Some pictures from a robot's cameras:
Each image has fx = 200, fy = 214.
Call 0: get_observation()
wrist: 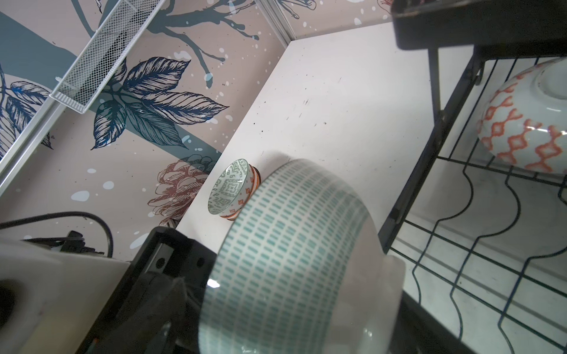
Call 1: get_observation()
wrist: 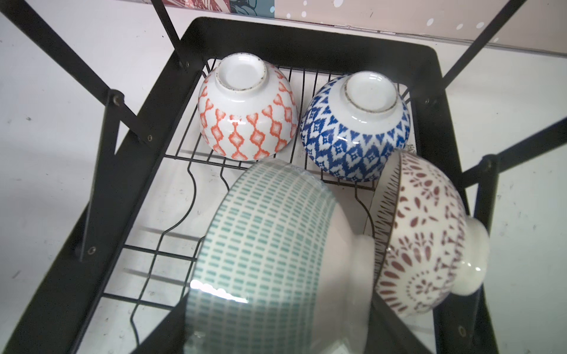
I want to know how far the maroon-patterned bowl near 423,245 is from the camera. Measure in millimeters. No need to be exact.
97 millimetres
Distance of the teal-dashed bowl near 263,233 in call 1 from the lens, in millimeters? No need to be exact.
73 millimetres
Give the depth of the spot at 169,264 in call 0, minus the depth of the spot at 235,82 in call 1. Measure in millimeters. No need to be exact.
-50 millimetres
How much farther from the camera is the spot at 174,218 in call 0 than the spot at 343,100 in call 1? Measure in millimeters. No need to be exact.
519 millimetres
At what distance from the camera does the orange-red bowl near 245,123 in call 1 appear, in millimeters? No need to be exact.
187 millimetres
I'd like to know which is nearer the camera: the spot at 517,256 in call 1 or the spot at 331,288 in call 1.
the spot at 331,288 in call 1
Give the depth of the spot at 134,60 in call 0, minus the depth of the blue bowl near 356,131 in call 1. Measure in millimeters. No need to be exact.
326 millimetres
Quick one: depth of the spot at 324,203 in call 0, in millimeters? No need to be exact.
80 millimetres
